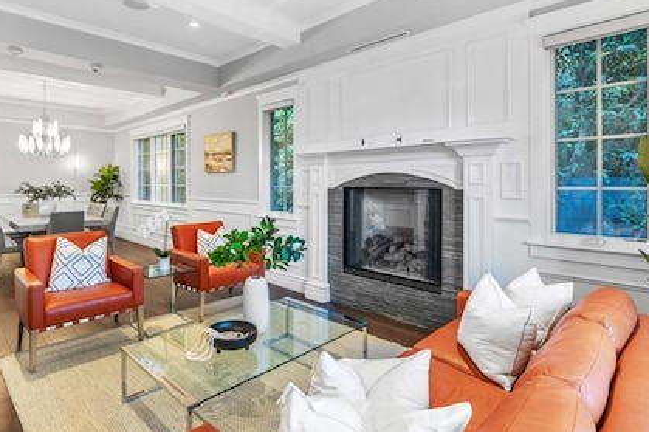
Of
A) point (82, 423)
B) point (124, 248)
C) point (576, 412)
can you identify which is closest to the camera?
point (576, 412)

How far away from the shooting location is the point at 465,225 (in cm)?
326

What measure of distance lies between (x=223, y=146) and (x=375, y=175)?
250 centimetres

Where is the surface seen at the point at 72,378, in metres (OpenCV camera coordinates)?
(-1.62, 1.03, 2.44)

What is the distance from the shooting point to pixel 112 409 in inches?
85.3

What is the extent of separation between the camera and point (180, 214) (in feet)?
21.4

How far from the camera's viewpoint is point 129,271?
2952mm

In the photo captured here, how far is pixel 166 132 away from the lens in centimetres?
675

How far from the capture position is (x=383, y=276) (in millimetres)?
3870

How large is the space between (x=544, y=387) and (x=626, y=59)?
8.38 ft

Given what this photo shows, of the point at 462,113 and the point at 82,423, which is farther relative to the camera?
the point at 462,113

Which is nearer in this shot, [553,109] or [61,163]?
[553,109]

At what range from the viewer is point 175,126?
6448 millimetres

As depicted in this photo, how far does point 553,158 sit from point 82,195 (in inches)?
331

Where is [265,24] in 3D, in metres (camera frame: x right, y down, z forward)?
(-0.54, -1.74, 3.39)

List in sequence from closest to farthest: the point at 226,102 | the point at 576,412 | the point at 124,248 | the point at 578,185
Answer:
1. the point at 576,412
2. the point at 578,185
3. the point at 226,102
4. the point at 124,248

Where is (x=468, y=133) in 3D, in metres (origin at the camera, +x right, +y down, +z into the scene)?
(1.10, -0.66, 3.19)

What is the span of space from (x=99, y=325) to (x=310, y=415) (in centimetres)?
309

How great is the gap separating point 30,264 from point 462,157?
342 cm

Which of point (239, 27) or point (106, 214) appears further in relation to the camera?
point (106, 214)

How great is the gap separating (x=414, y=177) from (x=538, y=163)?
950mm

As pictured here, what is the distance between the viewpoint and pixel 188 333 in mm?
2384

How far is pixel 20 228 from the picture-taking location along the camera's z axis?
4710mm
